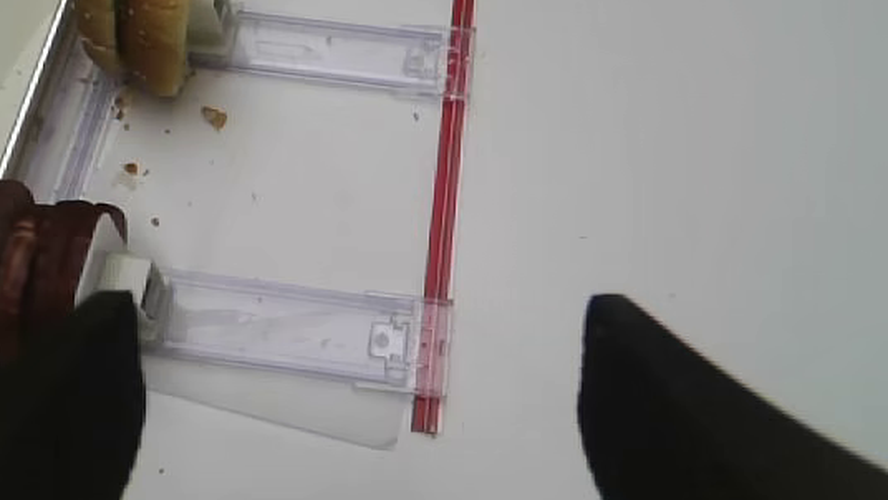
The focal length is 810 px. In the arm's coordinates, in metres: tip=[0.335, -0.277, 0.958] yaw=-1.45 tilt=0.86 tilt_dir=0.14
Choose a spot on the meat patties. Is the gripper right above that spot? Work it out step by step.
Meat patties: pixel (2, 265)
Spot straight below the gripper: (371, 475)
Error right in the image ≈ -0.124 m
Error up in the image ≈ 0.060 m
Image right, in the arm's axes = (cos(yaw), sin(yaw)) = (cos(-1.45), sin(-1.45)) = (0.121, -0.993)
Image up, in the arm's axes = (-sin(yaw), cos(yaw)) = (0.993, 0.121)
Move = error right * image right + error up * image up = -0.124 * (0.121, -0.993) + 0.060 * (0.993, 0.121) = (0.045, 0.130) m
Target = tip + move = (0.335, -0.277) + (0.045, 0.130) = (0.380, -0.147) m
Distance to move = sqrt(0.045^2 + 0.130^2) = 0.138 m
Lined up (within 0.02 m)? 0.138 >= 0.02, so no
